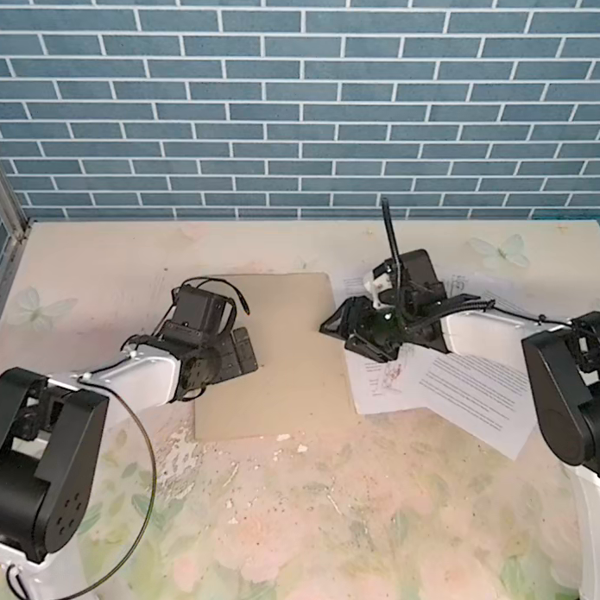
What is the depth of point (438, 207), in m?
1.266
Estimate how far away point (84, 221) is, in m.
1.263
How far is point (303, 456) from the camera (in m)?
0.933
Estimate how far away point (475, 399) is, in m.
0.996
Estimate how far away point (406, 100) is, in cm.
106.7
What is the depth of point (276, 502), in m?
0.889
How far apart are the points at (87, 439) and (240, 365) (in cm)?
40.2
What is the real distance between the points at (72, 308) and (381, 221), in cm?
57.3
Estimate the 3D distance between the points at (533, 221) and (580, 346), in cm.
69.0
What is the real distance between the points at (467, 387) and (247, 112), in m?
0.585
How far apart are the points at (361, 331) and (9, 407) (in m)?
0.537
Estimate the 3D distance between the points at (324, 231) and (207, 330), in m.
0.494
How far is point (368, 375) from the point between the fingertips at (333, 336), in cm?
8.4
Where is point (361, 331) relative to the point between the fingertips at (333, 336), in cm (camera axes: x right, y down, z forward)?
3.5, -1.7, -10.0
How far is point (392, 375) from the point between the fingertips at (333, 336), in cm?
11.3
